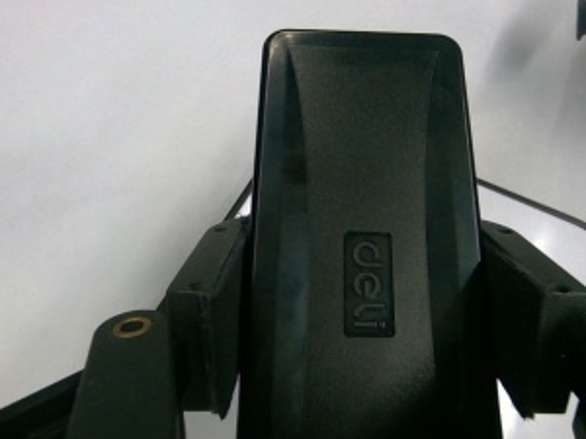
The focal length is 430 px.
Comparing the point at [141, 39] and the point at [579, 260], the more distant object is the point at [141, 39].
Comparing the point at [397, 110] and the point at [51, 174], the more distant object is the point at [51, 174].
Comparing the point at [30, 369] and the black eraser near [366, 244], the more distant object is the point at [30, 369].
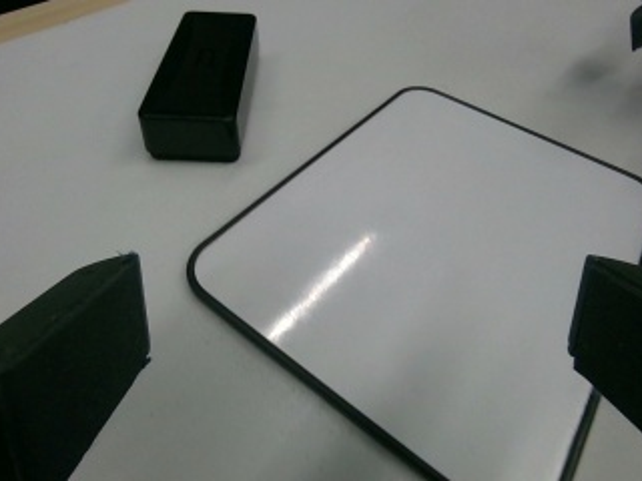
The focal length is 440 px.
Comparing the point at [420, 189] and the board near [436, 271], the more distant object is the point at [420, 189].
Comparing the point at [600, 437] and the point at [299, 29], the more distant object is the point at [299, 29].
Comparing the point at [271, 205] and the point at [307, 393], the more distant object is the point at [271, 205].
